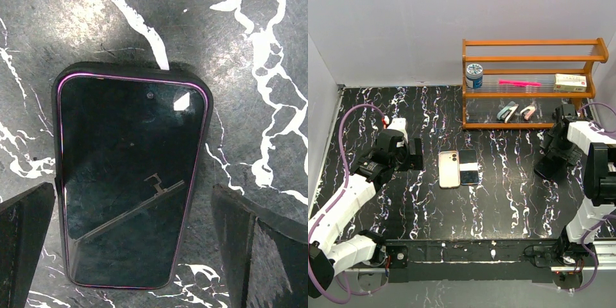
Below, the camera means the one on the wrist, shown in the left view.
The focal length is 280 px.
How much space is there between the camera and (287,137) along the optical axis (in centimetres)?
15.6

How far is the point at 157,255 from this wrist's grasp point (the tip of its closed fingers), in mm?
58

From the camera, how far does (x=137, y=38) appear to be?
127mm

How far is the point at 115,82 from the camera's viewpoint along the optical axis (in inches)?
4.89

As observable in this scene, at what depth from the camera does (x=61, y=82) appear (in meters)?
0.12

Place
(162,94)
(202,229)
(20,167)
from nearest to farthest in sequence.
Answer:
1. (162,94)
2. (20,167)
3. (202,229)

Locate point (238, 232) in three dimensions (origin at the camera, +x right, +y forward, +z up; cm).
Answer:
(3.3, 10.8, -3.0)

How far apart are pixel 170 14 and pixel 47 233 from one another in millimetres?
148

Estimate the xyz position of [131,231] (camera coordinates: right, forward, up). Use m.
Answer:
(-0.014, 0.168, -0.047)

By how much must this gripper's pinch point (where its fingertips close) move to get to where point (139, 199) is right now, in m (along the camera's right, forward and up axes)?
(0.004, 0.008, -0.006)

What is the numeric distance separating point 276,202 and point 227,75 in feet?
0.30

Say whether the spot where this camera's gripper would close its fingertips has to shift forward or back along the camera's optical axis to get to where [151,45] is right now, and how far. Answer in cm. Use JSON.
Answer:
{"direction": "back", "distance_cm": 2.0}

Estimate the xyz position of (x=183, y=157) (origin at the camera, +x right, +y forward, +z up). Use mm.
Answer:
(15, 146, -2)

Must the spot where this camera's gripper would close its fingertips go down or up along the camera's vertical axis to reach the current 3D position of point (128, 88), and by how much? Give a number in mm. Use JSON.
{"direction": "up", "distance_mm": 49}

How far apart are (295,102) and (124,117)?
0.09 metres

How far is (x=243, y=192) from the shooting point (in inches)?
6.80

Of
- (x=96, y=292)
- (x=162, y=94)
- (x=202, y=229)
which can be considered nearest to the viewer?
(x=162, y=94)

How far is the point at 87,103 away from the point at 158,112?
3.4cm

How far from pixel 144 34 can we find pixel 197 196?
0.10m

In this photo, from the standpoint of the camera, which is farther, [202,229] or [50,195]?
[202,229]

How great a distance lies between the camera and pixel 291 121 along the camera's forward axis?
0.15 m

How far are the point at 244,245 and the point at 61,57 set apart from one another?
0.11 meters

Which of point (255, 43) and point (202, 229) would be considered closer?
point (255, 43)

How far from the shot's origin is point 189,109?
13.3 cm

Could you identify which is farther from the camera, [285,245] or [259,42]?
[259,42]

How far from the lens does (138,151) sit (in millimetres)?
142

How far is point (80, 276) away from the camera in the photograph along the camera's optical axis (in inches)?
7.31
